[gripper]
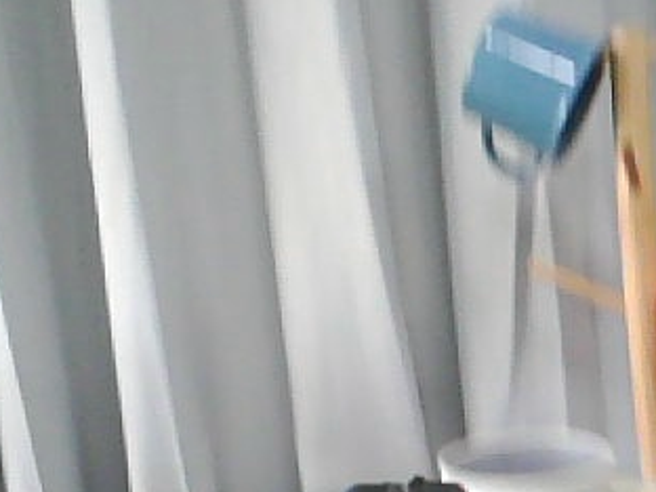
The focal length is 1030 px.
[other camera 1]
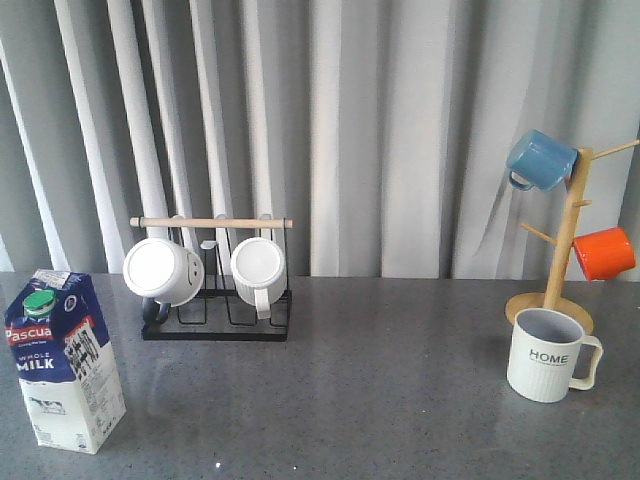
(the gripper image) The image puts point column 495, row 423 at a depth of 76.4 centimeters.
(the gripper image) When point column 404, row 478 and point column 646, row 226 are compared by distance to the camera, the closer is point column 646, row 226.
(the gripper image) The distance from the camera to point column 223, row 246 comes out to 81.7 centimeters.
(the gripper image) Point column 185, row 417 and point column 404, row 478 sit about 17.6 centimeters from each other.
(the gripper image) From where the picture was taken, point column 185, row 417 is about 80.7 centimeters away.
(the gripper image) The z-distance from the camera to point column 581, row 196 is 74.1 centimeters.
